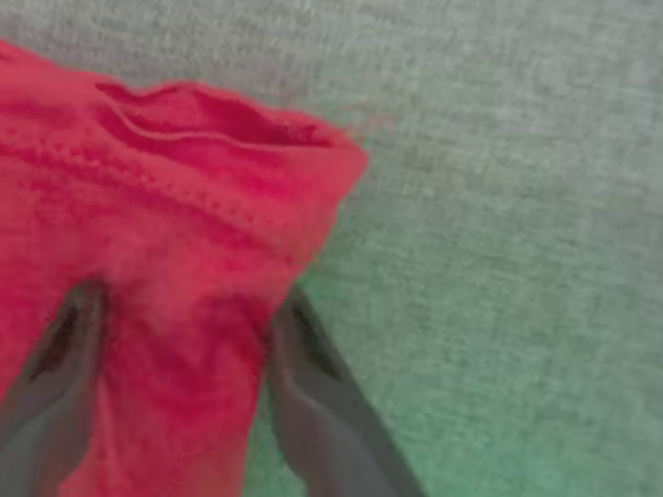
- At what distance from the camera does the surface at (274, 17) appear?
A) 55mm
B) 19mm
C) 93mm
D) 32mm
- C
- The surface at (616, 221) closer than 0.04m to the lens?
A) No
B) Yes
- A
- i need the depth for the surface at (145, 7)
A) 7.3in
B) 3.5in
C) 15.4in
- B
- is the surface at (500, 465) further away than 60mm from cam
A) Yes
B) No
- A
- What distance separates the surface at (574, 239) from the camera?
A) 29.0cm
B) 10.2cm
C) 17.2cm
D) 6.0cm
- B
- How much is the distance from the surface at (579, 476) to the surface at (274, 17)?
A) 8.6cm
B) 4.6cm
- A
